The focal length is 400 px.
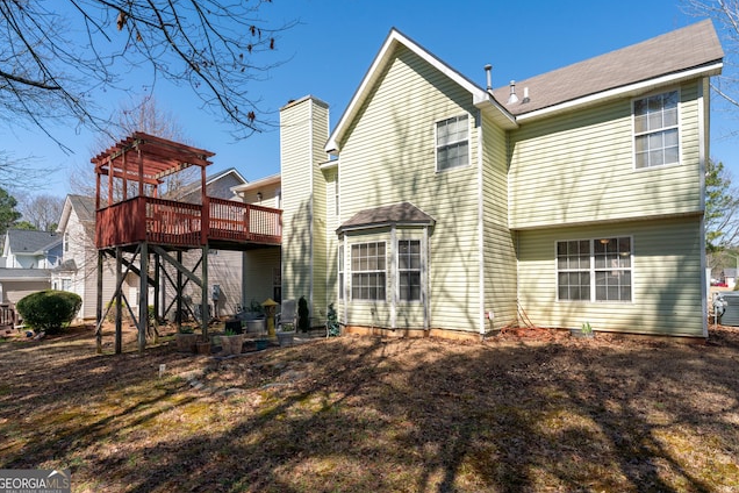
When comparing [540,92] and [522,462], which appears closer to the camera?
[522,462]

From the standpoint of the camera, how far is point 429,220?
10528 mm

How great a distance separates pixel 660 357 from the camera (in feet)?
25.1

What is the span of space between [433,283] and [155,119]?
16515 millimetres

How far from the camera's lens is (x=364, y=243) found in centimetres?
1121

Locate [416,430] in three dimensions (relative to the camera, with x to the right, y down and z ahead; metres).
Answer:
(0.53, 2.09, 4.51)

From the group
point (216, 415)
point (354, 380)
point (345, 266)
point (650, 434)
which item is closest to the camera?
point (650, 434)

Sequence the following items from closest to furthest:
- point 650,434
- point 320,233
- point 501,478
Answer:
point 501,478, point 650,434, point 320,233

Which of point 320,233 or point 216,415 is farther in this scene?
point 320,233

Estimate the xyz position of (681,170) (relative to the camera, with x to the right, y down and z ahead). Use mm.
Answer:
(6767, -1652, 8613)

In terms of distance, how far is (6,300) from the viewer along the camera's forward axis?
23.3m

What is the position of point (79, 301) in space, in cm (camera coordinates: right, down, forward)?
(-1189, 226, 1620)

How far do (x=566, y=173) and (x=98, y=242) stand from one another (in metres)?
13.1

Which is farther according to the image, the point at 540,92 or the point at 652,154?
the point at 540,92

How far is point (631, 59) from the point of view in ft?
35.0

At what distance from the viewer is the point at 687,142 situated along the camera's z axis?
8566mm

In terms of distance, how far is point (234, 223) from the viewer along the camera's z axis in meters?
13.2

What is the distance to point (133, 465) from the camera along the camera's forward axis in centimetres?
396

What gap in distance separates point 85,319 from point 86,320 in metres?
0.11

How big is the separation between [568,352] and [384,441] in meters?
5.51

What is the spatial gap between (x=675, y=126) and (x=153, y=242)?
12592mm

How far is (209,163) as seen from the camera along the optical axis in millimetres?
10865

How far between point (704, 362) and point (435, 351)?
191 inches
